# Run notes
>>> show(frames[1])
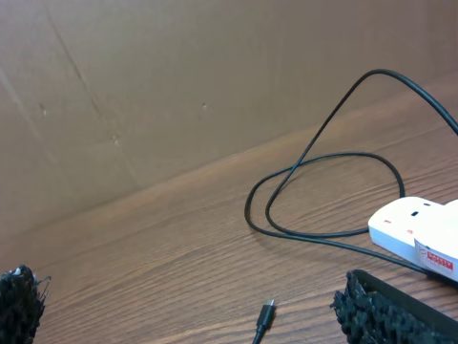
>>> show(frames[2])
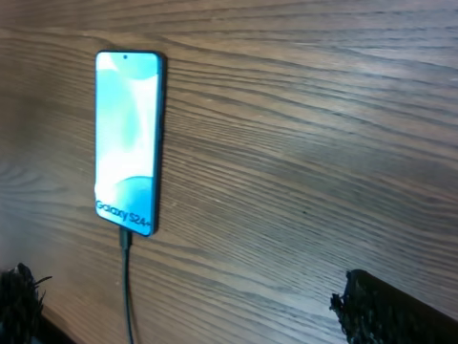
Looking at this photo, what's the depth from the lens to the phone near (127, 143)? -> 260 millimetres
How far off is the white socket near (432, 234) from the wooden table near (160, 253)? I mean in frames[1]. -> 317 millimetres
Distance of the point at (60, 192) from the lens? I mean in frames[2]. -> 329 millimetres
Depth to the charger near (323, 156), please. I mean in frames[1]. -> 510 millimetres
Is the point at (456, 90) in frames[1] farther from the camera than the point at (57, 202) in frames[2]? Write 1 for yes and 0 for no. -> 1
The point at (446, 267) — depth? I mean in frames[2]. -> 184 millimetres
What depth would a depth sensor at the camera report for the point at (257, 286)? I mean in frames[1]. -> 329 millimetres
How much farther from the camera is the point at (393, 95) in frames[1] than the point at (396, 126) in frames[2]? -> 441 millimetres
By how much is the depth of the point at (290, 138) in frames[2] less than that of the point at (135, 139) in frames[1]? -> 402 millimetres
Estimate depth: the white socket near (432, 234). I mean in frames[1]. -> 252 millimetres
